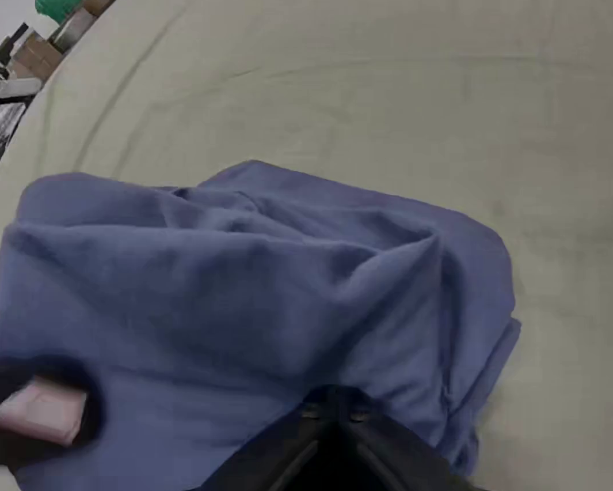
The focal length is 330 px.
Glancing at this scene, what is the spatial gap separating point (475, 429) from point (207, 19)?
0.444 m

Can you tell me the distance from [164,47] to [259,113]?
26.4 cm

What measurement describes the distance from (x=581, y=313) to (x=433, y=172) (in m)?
0.087

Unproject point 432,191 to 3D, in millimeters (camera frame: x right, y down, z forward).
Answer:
(55, -24, 135)

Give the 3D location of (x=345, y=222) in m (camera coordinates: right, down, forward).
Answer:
(0.016, -0.010, 0.140)

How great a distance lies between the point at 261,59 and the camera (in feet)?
0.754

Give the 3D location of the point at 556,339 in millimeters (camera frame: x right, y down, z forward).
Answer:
(90, 34, 92)

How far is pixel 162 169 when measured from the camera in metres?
0.227

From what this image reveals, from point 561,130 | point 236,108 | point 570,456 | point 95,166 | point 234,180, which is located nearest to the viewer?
point 570,456

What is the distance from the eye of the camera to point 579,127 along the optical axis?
114 mm

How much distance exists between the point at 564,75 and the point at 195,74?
28.8 cm

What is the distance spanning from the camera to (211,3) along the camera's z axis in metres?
0.350

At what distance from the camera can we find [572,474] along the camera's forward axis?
0.070m

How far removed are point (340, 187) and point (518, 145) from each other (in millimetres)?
87

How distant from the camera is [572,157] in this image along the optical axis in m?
0.112

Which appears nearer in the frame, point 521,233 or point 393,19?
point 521,233

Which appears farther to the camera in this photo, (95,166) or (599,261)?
(95,166)

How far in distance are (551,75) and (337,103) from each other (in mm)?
124

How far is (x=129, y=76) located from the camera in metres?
0.357

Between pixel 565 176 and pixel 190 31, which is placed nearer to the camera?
pixel 565 176

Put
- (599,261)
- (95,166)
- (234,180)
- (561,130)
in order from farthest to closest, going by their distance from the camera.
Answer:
(95,166), (234,180), (561,130), (599,261)

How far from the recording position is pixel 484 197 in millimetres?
124

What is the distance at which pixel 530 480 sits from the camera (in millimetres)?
77
